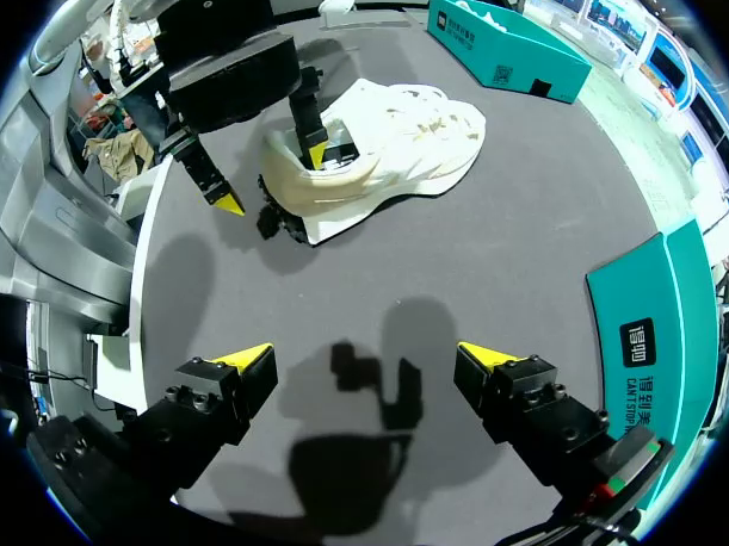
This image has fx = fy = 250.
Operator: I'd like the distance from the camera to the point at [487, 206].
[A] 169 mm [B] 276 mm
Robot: B
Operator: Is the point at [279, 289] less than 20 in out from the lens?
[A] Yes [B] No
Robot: A
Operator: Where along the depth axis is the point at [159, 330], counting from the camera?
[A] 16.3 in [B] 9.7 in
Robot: B
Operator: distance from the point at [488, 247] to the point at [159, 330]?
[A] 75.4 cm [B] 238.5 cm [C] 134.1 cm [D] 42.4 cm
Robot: D
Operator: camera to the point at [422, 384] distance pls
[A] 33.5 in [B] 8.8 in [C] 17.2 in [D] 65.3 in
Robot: B
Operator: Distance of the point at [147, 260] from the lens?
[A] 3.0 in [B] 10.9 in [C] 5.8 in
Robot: B
